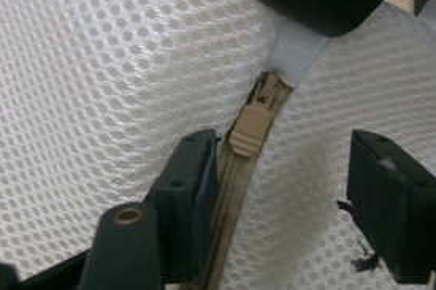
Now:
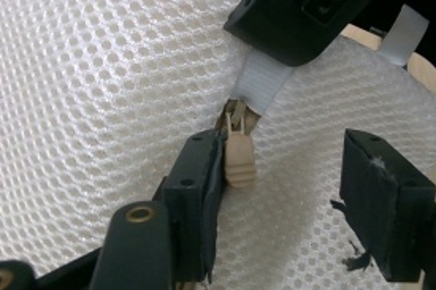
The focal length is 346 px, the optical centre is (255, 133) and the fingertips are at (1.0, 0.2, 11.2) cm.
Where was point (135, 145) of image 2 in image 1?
[166, 120]
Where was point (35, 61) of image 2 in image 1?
[61, 34]
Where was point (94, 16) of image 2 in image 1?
out of view
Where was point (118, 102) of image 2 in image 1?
[149, 77]
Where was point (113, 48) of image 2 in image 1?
[143, 21]
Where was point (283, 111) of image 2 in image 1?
[316, 84]
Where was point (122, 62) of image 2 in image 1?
[153, 36]
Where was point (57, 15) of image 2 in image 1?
out of view
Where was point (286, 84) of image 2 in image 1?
[321, 56]
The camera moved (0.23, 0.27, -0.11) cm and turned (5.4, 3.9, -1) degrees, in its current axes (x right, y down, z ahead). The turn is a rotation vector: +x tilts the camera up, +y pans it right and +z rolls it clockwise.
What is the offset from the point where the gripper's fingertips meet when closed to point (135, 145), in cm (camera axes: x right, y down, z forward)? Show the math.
Match in image 1: (166, 120)
Lens distortion: small
Corrected for the turn = (166, 120) rotated by (-5.4, -3.9, 1) degrees = (140, 151)
Disparity in y = 151 - 145 = 6 px, too small to triangulate
Estimated depth: about 12.4 cm
Right of the camera = (x - centre x) * depth / focal length = (135 - 255) * 12.4 / 346 = -4.3 cm
Down from the camera = (y - centre y) * depth / focal length = (145 - 133) * 12.4 / 346 = 0.4 cm
Offset = (right, down, depth) - fingertips = (-4.3, 0.4, 12.4) - (1.0, 0.2, 11.2) = (-5.3, 0.2, 1.2) cm
If I closed now, would that point be between the fingertips? no
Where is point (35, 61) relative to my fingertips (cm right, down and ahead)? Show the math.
Match in image 1: (61, 34)
Lens distortion: small
Corrected for the turn = (61, 34) rotated by (-5.4, -3.9, 1) degrees = (35, 62)
Disparity in y = 62 - 61 = 1 px, too small to triangulate
Estimated depth: about 12.9 cm
Right of the camera = (x - centre x) * depth / focal length = (35 - 255) * 12.9 / 346 = -8.2 cm
Down from the camera = (y - centre y) * depth / focal length = (61 - 133) * 12.9 / 346 = -2.7 cm
Offset = (right, down, depth) - fingertips = (-8.2, -2.7, 12.9) - (1.0, 0.2, 11.2) = (-9.2, -2.9, 1.7) cm
If I closed now, would that point be between the fingertips? no
